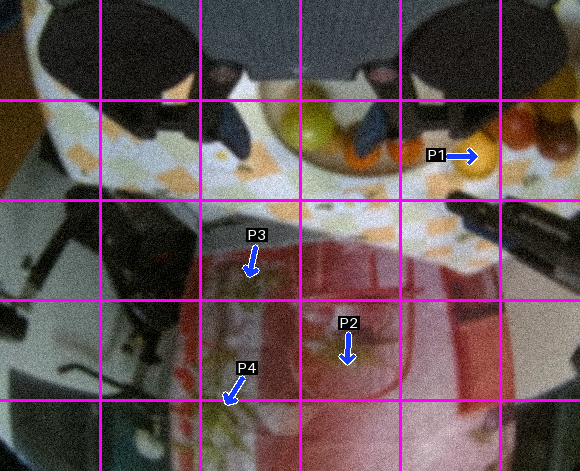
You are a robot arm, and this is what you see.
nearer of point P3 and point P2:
point P2
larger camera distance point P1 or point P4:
point P4
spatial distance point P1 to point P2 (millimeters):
747
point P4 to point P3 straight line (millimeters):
519
